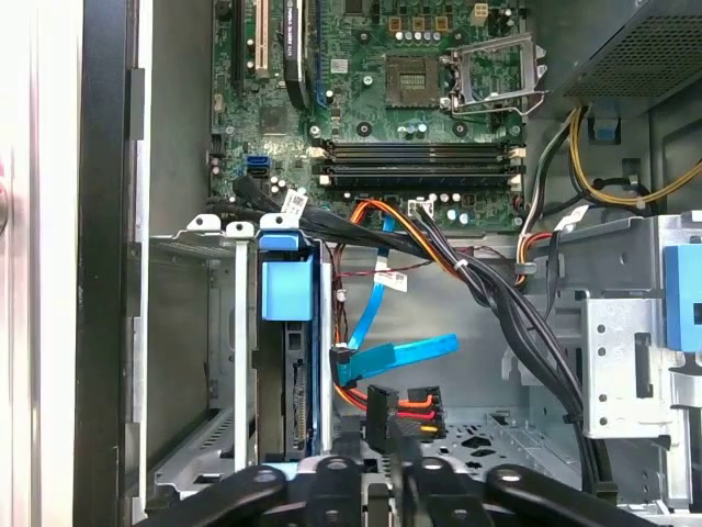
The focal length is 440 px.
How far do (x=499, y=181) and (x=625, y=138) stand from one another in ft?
0.408

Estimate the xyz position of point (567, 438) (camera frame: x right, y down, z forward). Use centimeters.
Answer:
(14.1, 11.0, 27.8)

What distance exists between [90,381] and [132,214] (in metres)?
0.071

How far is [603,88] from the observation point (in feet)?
0.980

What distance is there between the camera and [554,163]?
13.55 inches

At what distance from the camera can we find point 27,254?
35.7 centimetres

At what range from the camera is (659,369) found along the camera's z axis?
7.44 inches

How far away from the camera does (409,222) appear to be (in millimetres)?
286

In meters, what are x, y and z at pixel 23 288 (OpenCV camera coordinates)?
(-0.268, 0.016, 0.356)

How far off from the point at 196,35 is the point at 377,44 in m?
0.136

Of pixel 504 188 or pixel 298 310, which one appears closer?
pixel 298 310

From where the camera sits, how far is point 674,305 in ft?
0.604

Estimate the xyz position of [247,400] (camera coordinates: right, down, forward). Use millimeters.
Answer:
(-46, 60, 198)

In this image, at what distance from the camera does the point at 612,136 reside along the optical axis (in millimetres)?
348

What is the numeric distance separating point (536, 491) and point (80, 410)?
17.1cm

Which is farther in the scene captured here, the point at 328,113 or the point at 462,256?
the point at 328,113

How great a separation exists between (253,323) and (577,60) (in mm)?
255

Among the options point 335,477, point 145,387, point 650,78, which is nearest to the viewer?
point 335,477

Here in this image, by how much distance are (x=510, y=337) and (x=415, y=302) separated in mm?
122

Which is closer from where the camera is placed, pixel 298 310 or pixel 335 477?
pixel 335 477

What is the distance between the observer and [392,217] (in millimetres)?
300

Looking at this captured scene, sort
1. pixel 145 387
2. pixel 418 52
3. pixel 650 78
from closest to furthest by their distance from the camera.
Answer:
pixel 145 387 < pixel 650 78 < pixel 418 52

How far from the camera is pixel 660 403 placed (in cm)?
18.8
